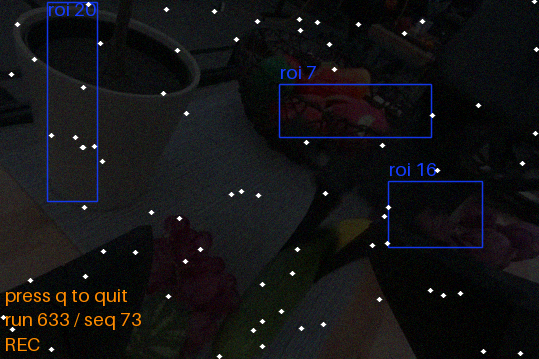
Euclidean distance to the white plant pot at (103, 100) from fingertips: 6 inches.
